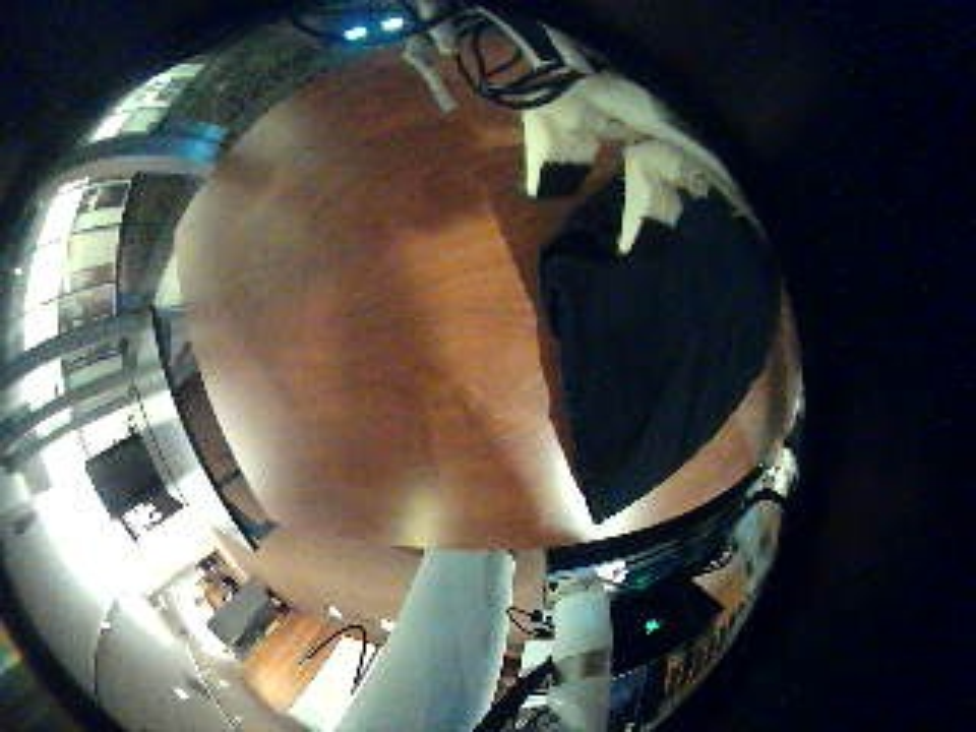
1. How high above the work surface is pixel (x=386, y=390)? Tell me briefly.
It's 0.0 cm up.
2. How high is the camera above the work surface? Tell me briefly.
The camera is at 16.4 cm.
